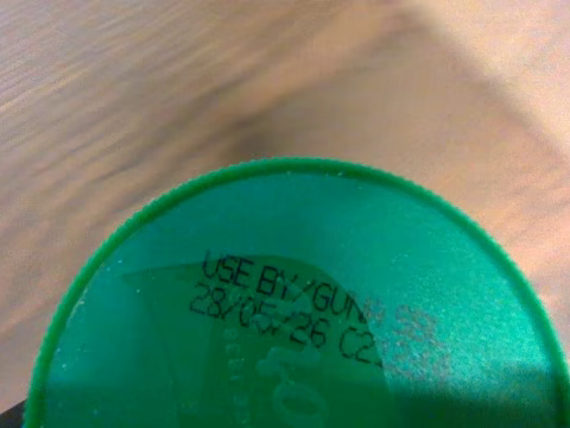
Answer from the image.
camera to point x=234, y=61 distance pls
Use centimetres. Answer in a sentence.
Point x=234, y=61 lies at roughly 26.5cm from the camera.
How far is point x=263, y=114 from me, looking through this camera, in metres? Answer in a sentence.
From the viewpoint of this photo, point x=263, y=114 is 0.255m away.
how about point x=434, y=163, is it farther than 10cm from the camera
Yes
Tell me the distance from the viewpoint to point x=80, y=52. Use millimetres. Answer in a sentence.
The camera sees point x=80, y=52 at a depth of 261mm.
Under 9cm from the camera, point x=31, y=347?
No
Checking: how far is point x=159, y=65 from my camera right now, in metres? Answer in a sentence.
From the lens, point x=159, y=65 is about 0.261m away.
